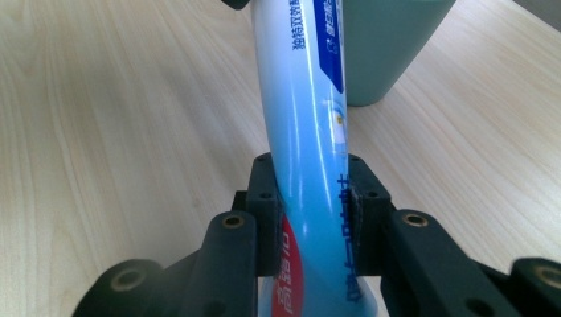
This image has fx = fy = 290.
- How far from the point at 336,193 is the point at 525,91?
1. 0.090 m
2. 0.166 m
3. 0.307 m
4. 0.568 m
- 3
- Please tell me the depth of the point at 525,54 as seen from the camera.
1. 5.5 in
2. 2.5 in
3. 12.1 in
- 3
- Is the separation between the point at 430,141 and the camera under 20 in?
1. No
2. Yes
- 2
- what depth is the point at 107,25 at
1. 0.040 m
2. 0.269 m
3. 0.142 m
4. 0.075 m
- 2
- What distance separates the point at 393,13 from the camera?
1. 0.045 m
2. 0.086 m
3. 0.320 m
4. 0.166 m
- 4
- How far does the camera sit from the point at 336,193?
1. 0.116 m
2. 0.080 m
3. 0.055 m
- 2
